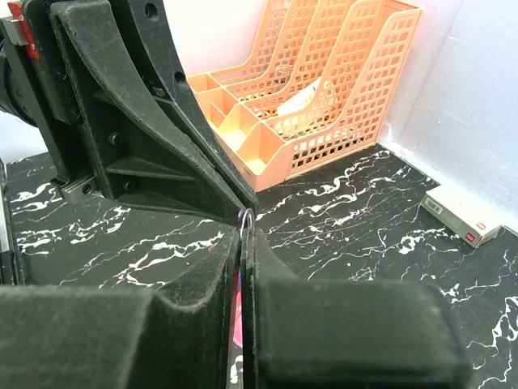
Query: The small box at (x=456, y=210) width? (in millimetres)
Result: about 65 millimetres
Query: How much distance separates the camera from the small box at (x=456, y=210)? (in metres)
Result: about 0.53 metres
